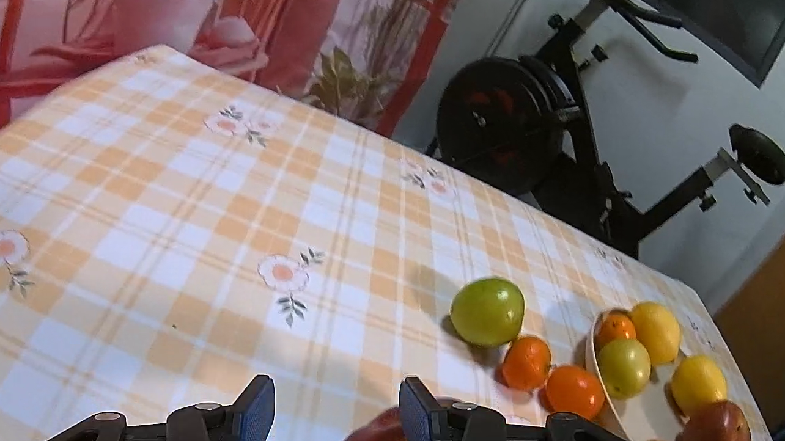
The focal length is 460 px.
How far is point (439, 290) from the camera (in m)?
0.32
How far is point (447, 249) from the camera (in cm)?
35.9
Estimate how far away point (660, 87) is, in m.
1.10
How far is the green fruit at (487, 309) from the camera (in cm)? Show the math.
Physical size ≈ 4.2 cm
Edges: (487, 278), (487, 347)
Size in the image = 347 - 278 = 69 px
Distance = focal length × physical size / size in the image = 460 × 4.2 / 69 = 28.0 cm
